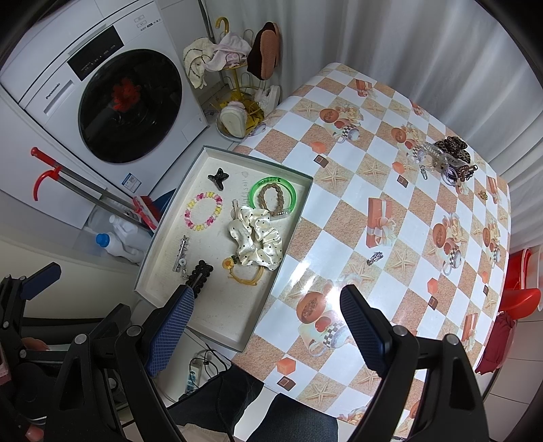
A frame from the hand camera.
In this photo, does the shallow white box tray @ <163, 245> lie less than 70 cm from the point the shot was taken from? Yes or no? yes
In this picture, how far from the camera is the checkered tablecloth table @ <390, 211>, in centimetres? Looks like 34.0 cm.
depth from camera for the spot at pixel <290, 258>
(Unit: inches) Approximately 13.1 in.
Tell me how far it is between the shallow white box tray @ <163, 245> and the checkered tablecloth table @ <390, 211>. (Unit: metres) 0.424 m or so.
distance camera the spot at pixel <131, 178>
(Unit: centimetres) The spot at pixel <131, 178> sits about 82.1 cm away.
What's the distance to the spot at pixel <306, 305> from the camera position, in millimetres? Maybe 310 mm.
